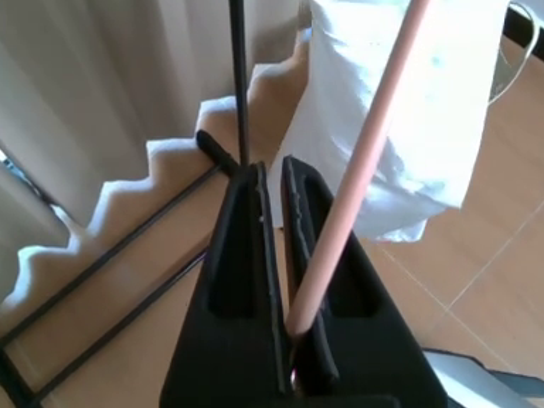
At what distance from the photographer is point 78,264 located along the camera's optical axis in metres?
1.129

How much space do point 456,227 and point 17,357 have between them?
3.694ft

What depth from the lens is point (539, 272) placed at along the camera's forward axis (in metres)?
1.153

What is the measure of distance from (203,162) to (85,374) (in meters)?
0.609

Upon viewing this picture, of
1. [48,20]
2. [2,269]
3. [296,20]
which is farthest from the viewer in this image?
[296,20]

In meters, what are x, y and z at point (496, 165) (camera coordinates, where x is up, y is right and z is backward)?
(0.106, 0.605, -1.276)

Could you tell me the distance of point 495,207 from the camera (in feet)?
4.019

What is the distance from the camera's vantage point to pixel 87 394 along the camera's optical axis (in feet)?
3.311

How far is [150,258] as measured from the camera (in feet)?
3.743

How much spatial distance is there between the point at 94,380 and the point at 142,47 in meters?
0.747

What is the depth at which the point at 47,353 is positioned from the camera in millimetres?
1043

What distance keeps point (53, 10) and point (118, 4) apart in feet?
0.497

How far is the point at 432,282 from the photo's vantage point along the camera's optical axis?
3.731 feet

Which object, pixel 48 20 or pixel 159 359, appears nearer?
pixel 48 20

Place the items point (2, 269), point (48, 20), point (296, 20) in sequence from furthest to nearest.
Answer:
point (296, 20)
point (2, 269)
point (48, 20)

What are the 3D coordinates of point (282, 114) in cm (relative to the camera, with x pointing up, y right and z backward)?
(26.0, 2.7, -132.3)

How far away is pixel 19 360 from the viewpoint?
1035 mm

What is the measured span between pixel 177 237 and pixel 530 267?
0.878 m

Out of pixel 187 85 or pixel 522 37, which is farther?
pixel 522 37

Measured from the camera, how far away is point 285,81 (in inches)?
53.72

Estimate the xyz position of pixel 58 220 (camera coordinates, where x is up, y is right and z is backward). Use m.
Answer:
(-0.039, -0.513, -1.060)

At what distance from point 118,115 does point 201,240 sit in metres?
0.379

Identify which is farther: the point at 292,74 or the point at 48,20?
the point at 292,74
